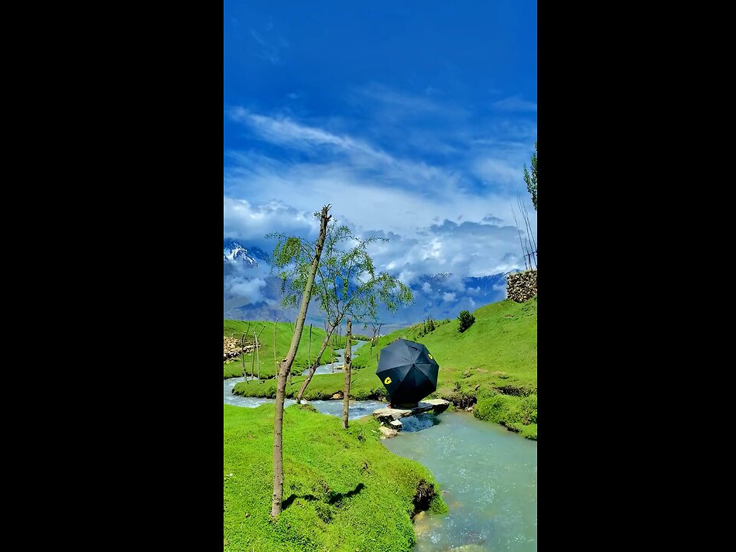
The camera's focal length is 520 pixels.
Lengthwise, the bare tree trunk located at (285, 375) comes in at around 2.5m.
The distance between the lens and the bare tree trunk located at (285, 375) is 4.3m.
